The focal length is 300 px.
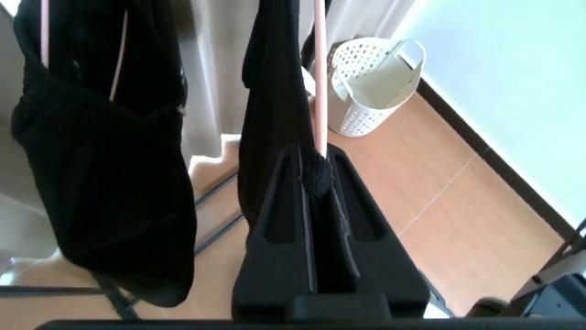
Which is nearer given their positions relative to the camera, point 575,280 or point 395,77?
point 575,280

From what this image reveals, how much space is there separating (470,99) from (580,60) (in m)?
0.42

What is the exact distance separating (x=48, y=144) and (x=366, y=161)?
1348mm

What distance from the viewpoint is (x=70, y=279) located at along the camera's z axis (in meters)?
1.08

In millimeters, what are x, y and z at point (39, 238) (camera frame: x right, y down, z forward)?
(-775, 226, 910)

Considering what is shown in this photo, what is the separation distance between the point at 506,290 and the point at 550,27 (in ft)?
3.53

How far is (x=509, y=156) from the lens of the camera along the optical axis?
1435 mm

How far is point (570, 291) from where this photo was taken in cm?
41.2

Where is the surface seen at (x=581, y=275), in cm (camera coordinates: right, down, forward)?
(41.0, 15.4, 41.3)

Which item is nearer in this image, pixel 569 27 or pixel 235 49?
pixel 235 49

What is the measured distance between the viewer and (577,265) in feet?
1.37

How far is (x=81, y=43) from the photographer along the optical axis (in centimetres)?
29.6

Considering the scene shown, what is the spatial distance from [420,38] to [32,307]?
186.1 centimetres

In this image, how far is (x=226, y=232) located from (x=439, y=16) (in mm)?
1305

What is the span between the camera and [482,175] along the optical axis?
152.8 cm

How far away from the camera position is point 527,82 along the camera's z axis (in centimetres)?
119.1

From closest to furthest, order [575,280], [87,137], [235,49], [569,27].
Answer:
[87,137] < [575,280] < [235,49] < [569,27]

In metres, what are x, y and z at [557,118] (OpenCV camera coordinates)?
(1.078, -0.190, 1.184)

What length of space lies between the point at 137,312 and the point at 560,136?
5.905 feet

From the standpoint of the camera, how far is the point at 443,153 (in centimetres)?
154.3

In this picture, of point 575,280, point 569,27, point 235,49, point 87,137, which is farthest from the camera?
point 569,27

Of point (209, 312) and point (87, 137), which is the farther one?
point (209, 312)

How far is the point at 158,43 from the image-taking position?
0.35 metres
